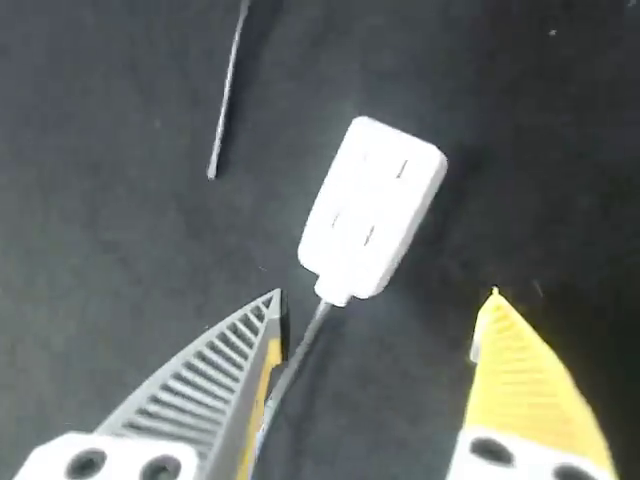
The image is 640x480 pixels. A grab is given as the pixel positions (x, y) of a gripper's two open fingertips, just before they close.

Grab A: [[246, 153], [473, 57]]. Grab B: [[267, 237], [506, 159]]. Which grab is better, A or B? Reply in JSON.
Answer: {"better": "B", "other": "slips"}

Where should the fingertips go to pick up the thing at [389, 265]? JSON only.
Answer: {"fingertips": [[305, 186], [447, 258]]}

